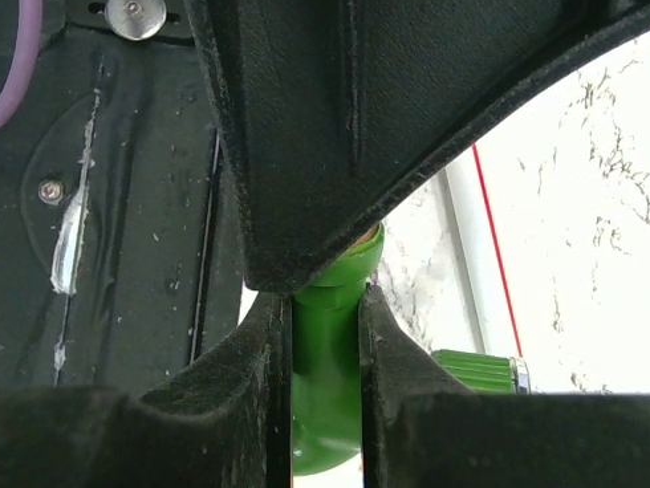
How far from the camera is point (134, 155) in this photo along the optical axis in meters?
0.27

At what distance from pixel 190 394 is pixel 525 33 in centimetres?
7.3

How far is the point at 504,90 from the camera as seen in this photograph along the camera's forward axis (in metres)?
0.08

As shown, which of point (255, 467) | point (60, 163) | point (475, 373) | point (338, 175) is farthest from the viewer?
point (60, 163)

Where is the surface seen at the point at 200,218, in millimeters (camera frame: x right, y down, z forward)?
(-64, -13, 271)

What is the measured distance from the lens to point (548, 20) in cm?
7.5

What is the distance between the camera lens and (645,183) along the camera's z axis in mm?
284

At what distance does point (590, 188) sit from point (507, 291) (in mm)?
76

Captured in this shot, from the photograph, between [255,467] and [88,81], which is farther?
[88,81]

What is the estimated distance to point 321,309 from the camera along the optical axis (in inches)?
4.90

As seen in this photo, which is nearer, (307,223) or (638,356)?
(307,223)

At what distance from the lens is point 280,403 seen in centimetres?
9.6

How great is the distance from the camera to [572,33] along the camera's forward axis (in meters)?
0.07

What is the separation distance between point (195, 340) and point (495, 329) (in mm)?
153

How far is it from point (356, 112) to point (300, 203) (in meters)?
0.02

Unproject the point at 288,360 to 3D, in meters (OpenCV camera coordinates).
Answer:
(-0.007, 0.024, 0.108)

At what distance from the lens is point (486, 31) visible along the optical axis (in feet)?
0.26

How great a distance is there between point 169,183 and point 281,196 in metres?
0.18

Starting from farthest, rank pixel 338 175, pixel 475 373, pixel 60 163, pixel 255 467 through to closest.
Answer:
pixel 60 163 → pixel 475 373 → pixel 338 175 → pixel 255 467

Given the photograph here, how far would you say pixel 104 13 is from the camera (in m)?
0.27

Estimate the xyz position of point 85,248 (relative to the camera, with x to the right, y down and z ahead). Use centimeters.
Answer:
(-11.9, 0.2, 26.4)

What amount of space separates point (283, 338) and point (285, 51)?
54 mm

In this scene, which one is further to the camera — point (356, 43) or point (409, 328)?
point (409, 328)
